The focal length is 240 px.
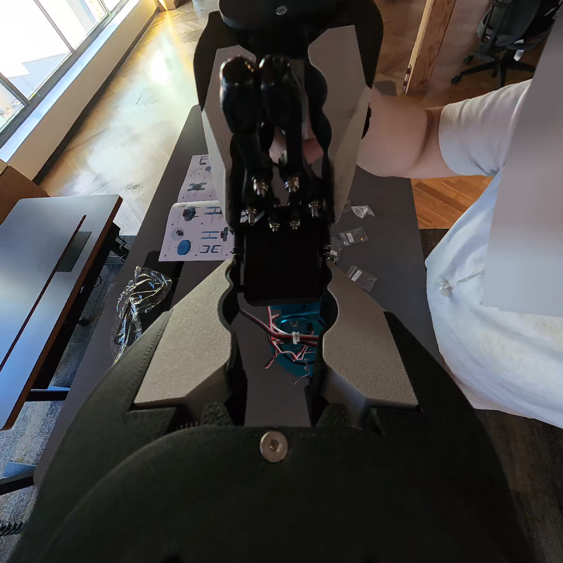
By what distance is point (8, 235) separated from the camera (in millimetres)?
1396

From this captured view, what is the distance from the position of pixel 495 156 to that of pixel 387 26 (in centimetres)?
438.4

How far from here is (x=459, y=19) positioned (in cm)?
282.1

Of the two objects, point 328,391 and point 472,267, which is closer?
point 328,391

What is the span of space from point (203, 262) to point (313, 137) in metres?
0.491

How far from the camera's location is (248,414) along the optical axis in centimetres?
44.4

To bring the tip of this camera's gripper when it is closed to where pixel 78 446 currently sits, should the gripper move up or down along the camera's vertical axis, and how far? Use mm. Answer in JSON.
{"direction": "down", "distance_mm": 52}

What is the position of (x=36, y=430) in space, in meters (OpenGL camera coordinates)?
(-1.603, -0.975, -1.544)

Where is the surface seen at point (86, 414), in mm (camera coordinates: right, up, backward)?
(-49, -34, -60)

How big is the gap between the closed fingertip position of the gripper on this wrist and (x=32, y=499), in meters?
2.304

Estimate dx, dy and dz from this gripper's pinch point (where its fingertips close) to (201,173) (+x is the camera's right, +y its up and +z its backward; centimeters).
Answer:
(-25.6, 33.3, -60.7)

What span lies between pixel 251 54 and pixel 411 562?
18.6cm

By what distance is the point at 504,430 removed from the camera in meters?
1.170

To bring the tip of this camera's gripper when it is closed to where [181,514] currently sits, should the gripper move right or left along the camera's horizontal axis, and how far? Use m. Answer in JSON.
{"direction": "left", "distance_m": 0.017}

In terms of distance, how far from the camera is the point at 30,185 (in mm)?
2341

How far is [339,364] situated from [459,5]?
503.2 centimetres

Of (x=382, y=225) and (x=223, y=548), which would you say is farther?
(x=382, y=225)

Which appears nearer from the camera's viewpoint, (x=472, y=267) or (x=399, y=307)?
(x=472, y=267)

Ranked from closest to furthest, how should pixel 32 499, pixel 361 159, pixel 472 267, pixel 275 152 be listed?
pixel 275 152 < pixel 361 159 < pixel 472 267 < pixel 32 499

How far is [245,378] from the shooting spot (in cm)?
47.0

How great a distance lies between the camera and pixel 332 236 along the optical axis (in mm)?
583

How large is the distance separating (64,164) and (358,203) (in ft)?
12.371

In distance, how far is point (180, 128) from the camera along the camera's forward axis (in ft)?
9.111

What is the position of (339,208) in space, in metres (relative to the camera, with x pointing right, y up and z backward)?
(0.026, 0.033, -0.105)

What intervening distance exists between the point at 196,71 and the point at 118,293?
2.065ft

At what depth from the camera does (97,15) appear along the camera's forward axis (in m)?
3.643

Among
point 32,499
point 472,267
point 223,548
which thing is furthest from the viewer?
point 32,499
